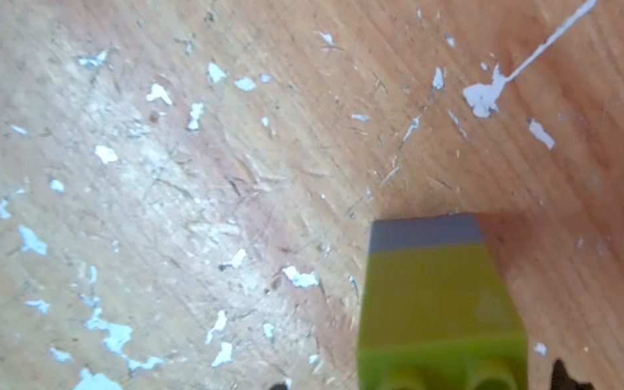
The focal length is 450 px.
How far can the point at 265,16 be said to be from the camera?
0.125 metres

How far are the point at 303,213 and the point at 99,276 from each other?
0.065 metres

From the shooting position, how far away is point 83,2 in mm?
133

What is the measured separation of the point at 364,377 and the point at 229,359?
86 millimetres

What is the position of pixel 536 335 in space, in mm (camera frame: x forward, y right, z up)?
(139, 74, -44)

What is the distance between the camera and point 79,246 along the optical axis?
0.156 meters

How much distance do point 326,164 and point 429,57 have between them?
42 millimetres

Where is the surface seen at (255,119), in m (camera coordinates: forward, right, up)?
(0.134, -0.015, 0.021)

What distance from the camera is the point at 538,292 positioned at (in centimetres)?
13.5

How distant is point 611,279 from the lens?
12.9 cm

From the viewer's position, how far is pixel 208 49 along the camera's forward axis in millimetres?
130

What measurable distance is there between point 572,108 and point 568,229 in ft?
0.118

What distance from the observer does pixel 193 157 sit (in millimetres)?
141

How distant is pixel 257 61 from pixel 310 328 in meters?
0.079

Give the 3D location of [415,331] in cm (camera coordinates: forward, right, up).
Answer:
(8.4, 2.0, -2.4)

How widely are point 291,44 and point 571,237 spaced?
10.1 centimetres

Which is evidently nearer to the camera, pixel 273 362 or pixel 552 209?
pixel 552 209

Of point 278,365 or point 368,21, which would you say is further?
point 278,365

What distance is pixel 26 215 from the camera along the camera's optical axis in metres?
0.155

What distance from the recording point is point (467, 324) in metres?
0.082
